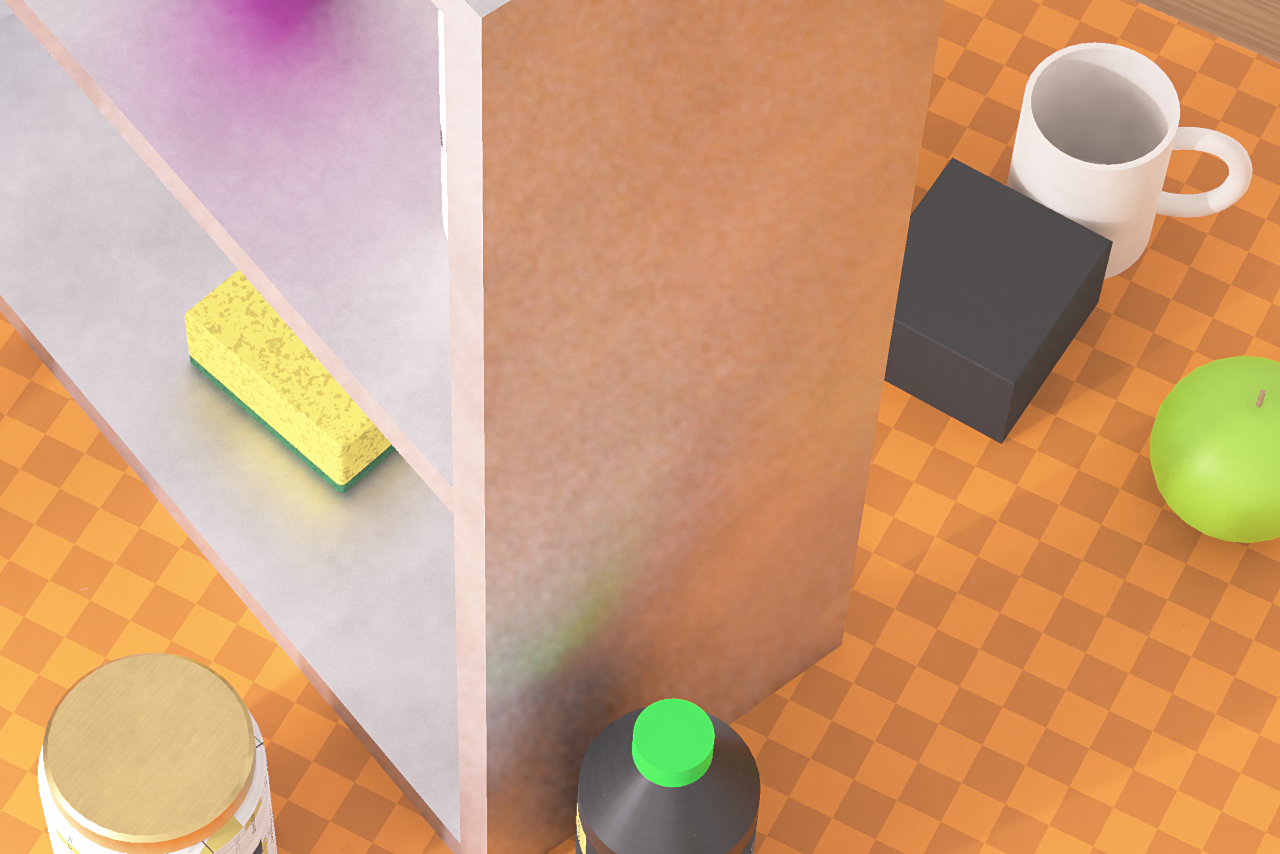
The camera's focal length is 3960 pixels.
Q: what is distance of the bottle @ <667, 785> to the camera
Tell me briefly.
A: Maybe 1.5 metres.
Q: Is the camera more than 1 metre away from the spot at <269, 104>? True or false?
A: true
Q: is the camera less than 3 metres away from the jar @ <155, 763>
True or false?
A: true
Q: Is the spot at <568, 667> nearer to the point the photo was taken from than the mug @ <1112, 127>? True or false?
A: true
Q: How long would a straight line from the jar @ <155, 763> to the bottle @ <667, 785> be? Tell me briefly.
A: About 0.2 metres.
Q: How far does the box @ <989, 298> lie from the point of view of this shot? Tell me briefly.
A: 1.7 metres.
